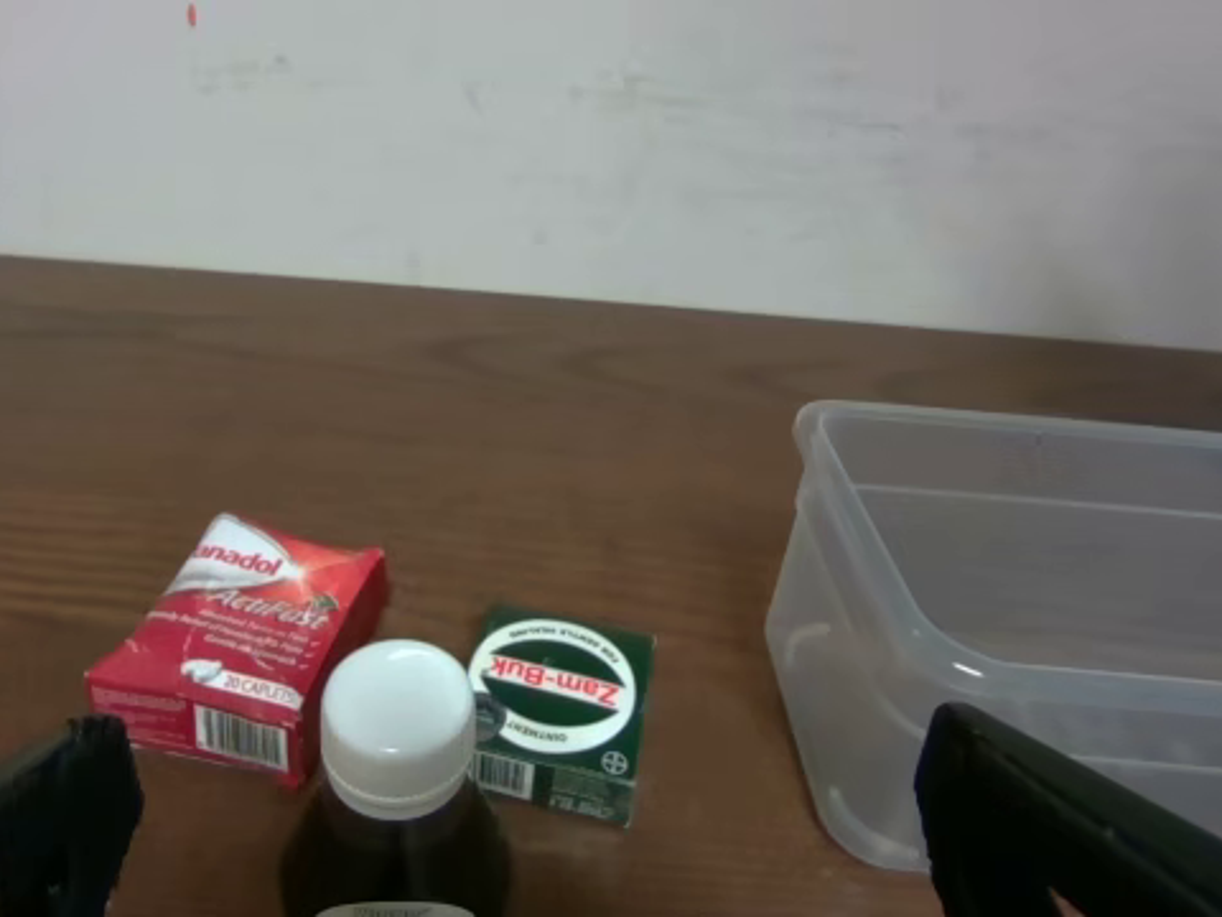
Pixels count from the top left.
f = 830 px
### What's the minimum gripper opening that fits around the white cap?
1.1 inches

### Tell me which of the green Zam-Buk box seen at (561, 671) and the dark bottle sits nearer to the lens.
the dark bottle

### Distance of the white cap from the lens?
6.3 inches

### Distance of the red box seen at (210, 683) from the lens?
10.0 inches

